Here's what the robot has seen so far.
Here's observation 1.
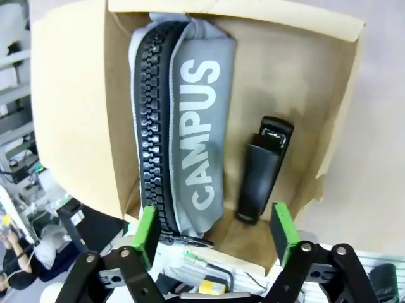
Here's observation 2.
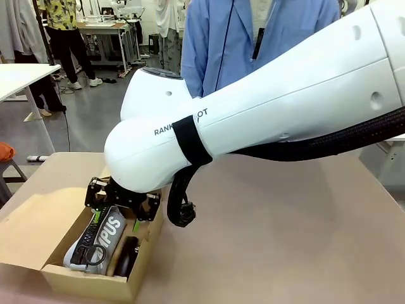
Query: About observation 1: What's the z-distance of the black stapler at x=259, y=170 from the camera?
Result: 210 millimetres
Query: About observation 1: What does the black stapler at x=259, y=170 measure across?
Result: 34 millimetres
